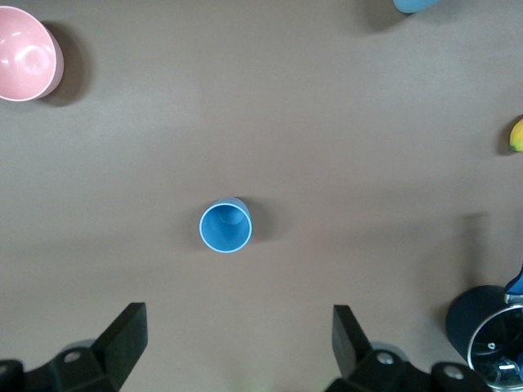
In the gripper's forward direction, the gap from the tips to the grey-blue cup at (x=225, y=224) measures 40.6 centimeters.
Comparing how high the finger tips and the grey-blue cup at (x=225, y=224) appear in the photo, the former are lower.
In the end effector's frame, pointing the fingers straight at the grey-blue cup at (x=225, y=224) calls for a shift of 5.3 centimeters to the left and 3.7 centimeters down.
